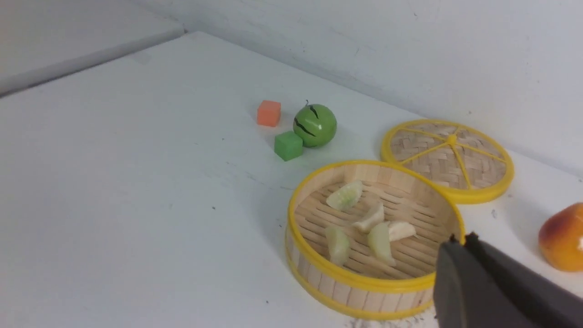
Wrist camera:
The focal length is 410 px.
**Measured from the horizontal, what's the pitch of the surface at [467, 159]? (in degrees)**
around 13°

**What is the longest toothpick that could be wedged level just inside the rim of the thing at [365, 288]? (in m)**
around 0.21 meters

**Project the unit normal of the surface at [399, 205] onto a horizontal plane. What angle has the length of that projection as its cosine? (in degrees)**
around 88°

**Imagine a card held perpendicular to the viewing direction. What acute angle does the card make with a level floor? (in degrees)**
around 52°

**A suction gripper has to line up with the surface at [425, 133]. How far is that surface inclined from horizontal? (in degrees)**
around 10°

